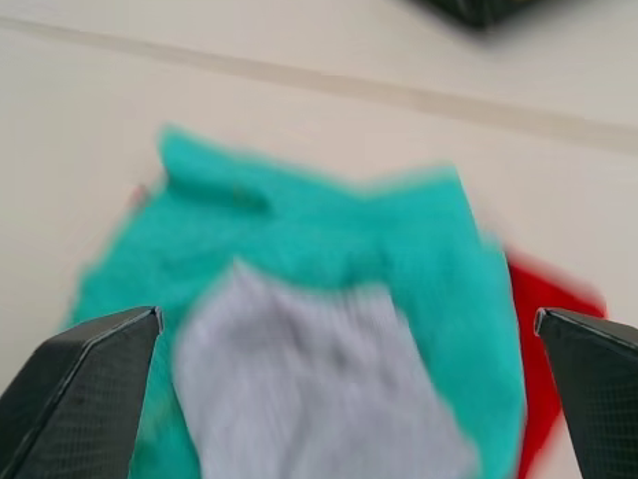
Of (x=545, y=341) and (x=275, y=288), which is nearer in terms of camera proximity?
(x=545, y=341)

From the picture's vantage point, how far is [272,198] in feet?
0.86

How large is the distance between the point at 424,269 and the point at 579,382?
5.08 inches

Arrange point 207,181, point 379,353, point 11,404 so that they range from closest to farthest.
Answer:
1. point 11,404
2. point 379,353
3. point 207,181

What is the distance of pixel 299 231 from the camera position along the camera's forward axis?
0.24 m

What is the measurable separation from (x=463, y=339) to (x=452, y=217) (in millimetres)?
58

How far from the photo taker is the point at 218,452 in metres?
0.18

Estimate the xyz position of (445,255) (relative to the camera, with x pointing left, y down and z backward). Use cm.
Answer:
(-5.1, 0.7, -21.8)

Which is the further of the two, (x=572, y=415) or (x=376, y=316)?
(x=376, y=316)

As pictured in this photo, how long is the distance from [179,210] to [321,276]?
0.10m

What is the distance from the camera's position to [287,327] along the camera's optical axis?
0.684ft

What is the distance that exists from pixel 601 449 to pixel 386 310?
13.1 centimetres

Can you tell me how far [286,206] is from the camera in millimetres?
257

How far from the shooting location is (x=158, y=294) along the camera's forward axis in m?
0.23

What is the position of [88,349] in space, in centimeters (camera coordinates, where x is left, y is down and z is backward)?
(3.1, 1.5, -7.1)

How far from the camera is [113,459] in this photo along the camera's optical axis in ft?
0.25

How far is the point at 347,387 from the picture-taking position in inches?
7.52

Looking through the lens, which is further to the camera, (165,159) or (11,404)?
(165,159)

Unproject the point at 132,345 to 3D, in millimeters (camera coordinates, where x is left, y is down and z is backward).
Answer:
(31, 18, -89)

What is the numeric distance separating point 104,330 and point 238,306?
0.439ft

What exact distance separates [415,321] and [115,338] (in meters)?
0.14

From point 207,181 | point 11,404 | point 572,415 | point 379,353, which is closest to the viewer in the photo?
point 11,404

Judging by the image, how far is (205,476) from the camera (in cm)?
17.5
